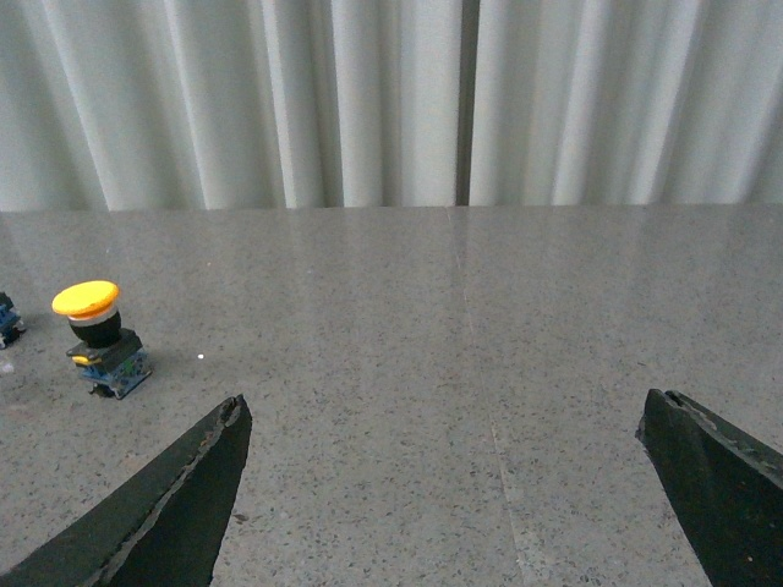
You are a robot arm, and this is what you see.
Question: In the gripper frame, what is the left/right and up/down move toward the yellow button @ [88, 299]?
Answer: 20.6 centimeters to the left, 8.8 centimeters down.

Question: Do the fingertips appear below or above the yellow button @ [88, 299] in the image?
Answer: Below.

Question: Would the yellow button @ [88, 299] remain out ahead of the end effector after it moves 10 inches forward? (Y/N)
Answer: N.

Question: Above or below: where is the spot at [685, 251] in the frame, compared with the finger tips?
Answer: Above.

